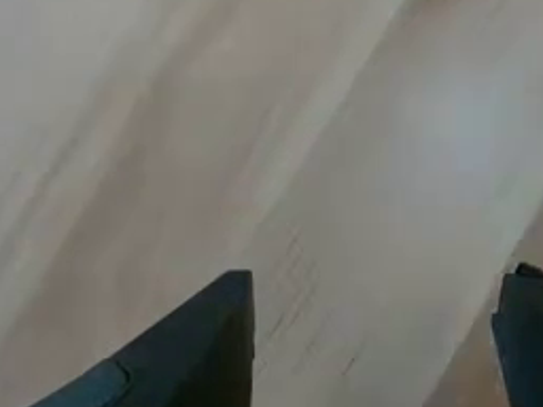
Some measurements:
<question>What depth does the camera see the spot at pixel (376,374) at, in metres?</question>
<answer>Depth: 0.122 metres.</answer>
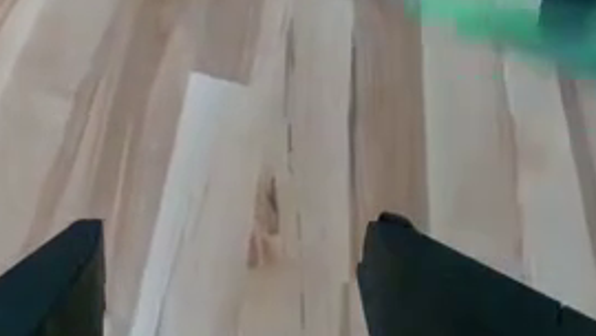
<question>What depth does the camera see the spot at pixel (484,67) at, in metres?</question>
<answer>Depth: 0.441 metres.</answer>
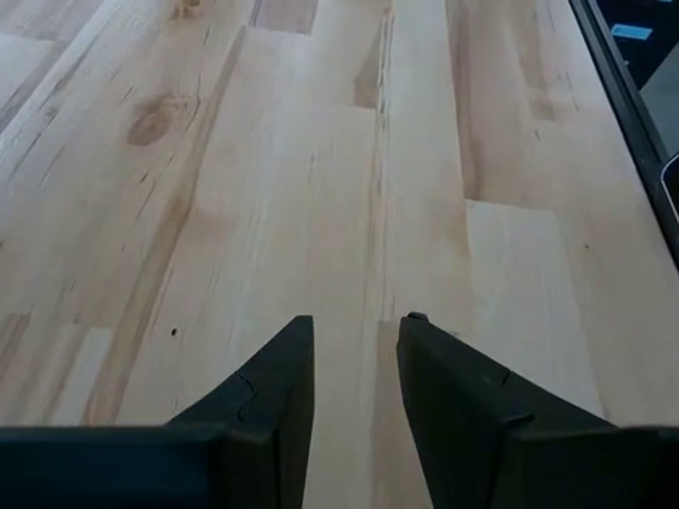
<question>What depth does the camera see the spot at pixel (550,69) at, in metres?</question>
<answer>Depth: 0.285 metres.</answer>
